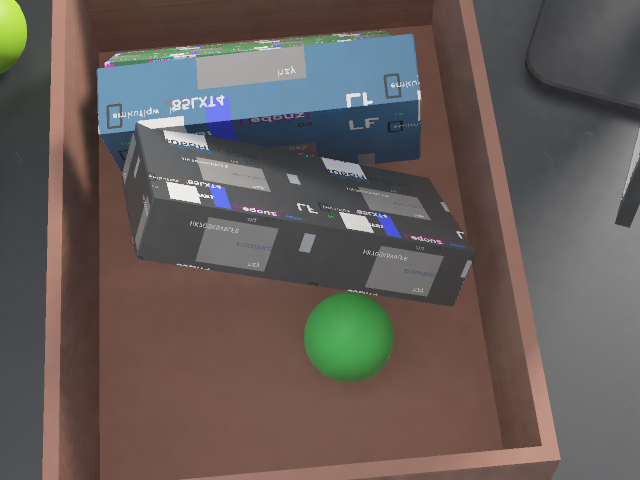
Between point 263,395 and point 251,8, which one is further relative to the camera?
point 251,8

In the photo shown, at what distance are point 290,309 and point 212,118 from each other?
6.32 inches

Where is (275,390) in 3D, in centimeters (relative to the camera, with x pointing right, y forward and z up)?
(-2.8, 75.1, -9.4)

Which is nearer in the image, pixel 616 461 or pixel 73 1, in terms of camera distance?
pixel 616 461

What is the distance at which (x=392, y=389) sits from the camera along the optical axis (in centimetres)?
75.0

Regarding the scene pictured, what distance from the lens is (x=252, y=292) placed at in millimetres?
784

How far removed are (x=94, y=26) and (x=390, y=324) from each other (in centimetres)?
31.1

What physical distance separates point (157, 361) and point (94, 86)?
0.209 meters

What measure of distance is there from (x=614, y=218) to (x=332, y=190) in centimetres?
23.3

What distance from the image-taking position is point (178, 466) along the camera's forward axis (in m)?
0.728

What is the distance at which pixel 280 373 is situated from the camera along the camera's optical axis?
756 mm

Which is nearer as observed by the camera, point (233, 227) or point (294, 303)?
point (233, 227)

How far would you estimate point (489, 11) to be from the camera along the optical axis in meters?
0.894

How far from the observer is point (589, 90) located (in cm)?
84.6

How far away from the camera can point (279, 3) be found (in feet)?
2.786

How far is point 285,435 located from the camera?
2.416 feet

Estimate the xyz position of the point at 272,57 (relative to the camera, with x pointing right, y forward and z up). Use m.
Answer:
(-0.027, 0.679, 0.103)
